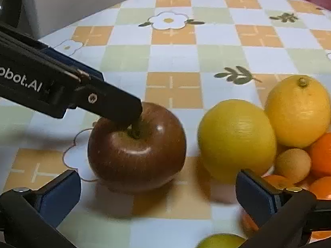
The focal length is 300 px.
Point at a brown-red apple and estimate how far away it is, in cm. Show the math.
Pixel: (136, 148)
Opposite edges: (90, 167), (184, 132)
Size in the image = sqrt((184 - 90)^2 + (167 - 132)^2) = 100 px
Real size: about 5.9 cm
Distance = focal length * real size / size in the image = 300 * 5.9 / 100 = 17.7 cm
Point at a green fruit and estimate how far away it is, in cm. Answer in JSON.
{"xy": [218, 246], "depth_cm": 13.7}
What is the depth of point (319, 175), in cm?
19.0
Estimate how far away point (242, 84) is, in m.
0.294
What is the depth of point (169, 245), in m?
0.179
